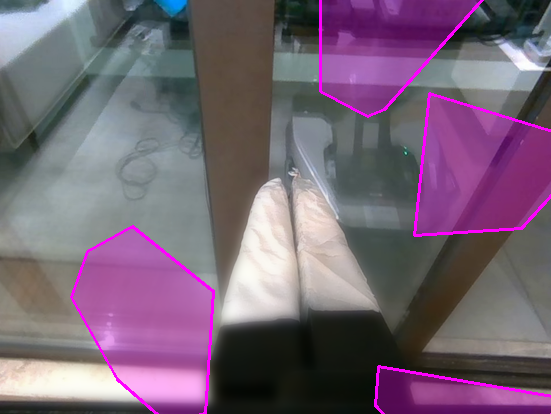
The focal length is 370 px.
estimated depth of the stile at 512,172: 0.600 m.
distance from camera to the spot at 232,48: 0.388 m.
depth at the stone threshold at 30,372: 1.078 m.
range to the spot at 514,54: 0.481 m.
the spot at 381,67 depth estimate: 0.490 m.
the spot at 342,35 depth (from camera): 0.453 m.
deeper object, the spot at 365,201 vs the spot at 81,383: The spot at 81,383.
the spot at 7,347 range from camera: 1.088 m.
